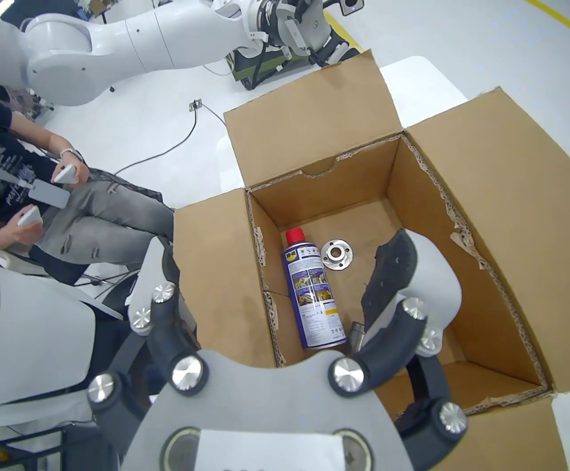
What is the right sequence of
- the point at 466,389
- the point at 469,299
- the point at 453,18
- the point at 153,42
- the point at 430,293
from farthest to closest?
the point at 453,18 → the point at 153,42 → the point at 469,299 → the point at 466,389 → the point at 430,293

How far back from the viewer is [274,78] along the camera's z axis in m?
1.574

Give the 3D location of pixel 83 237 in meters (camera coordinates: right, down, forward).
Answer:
(-0.676, 0.022, 0.717)

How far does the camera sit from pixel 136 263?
0.821 metres

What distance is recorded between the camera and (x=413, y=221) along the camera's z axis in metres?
0.324

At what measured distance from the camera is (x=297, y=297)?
0.332m

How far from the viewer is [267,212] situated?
1.235ft

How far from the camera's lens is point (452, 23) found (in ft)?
4.516

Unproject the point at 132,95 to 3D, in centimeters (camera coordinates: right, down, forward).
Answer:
(-153.7, -144.3, 214.9)

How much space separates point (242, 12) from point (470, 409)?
540 mm

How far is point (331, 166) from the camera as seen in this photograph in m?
0.306

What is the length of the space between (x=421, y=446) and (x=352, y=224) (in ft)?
1.219

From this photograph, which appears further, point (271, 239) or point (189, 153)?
point (189, 153)

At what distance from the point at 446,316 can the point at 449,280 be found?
0.042 ft

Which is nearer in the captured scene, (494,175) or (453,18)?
(494,175)

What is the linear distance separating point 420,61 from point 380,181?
17.48 inches

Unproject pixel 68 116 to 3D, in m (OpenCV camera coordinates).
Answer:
(-2.533, -1.399, 2.394)

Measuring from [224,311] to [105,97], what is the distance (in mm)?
3248

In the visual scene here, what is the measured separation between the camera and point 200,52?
31.1 cm

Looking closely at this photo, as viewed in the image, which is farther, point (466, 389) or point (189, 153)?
point (189, 153)

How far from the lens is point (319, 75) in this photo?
30.6cm

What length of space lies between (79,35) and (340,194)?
443 mm

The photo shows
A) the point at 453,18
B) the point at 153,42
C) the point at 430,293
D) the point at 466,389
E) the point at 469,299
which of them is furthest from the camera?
the point at 453,18
